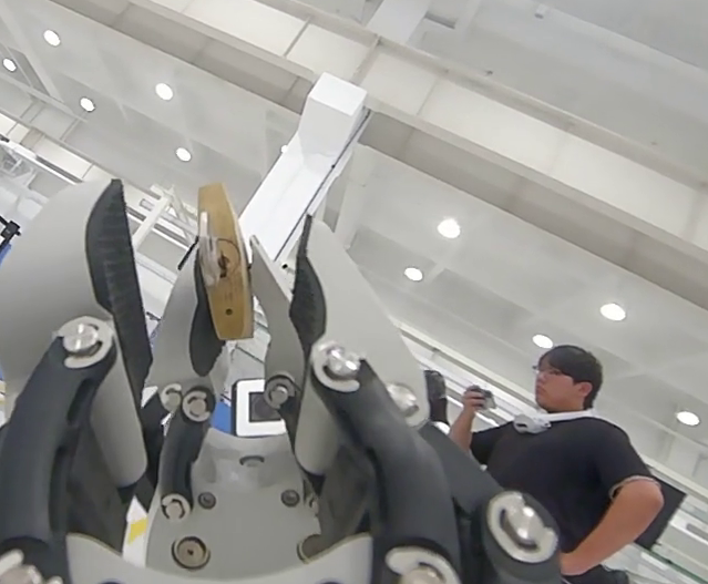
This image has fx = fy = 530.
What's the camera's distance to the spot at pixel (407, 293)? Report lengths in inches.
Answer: 406.8 in
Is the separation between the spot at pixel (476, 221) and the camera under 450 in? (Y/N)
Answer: Y
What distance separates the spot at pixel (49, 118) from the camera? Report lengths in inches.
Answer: 347.9 in
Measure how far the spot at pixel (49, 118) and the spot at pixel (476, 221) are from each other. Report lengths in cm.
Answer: 784.3 cm
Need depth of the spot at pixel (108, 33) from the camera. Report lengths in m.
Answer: 7.963 m
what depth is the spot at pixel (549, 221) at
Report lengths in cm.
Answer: 812.1 cm
